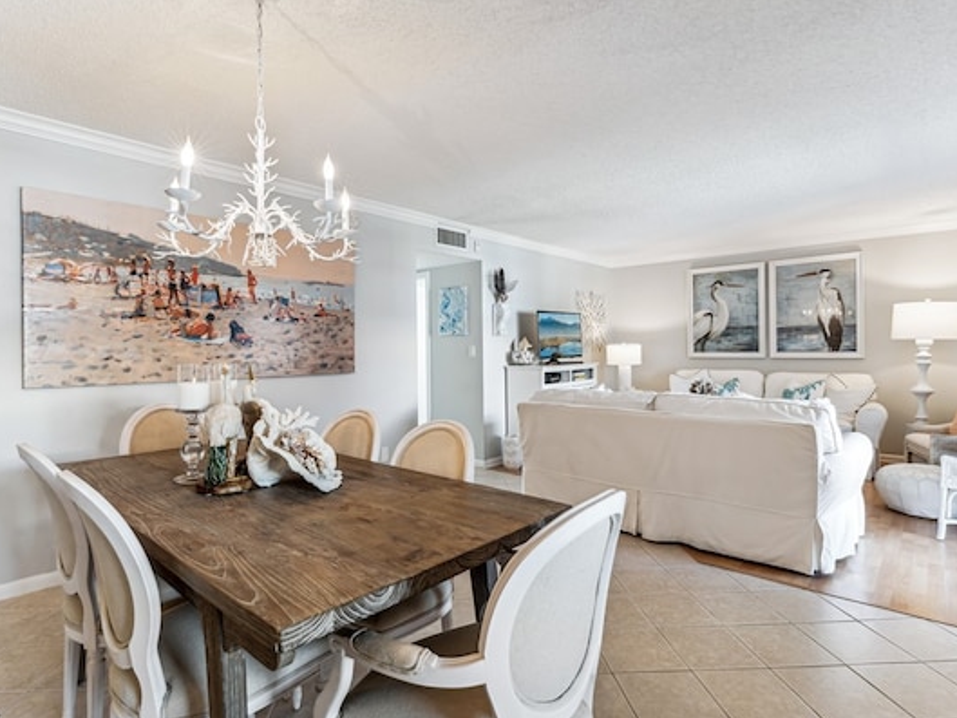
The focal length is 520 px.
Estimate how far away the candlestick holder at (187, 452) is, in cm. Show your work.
Edges: (192, 410), (187, 485)
Actual span ≈ 27.2 cm
Span in the image = √((192 − 187)² + (485 − 410)²) = 75 px
Depth = focal length × actual span ÷ span in the image = 520 × 27.2 ÷ 75 = 188.6 cm
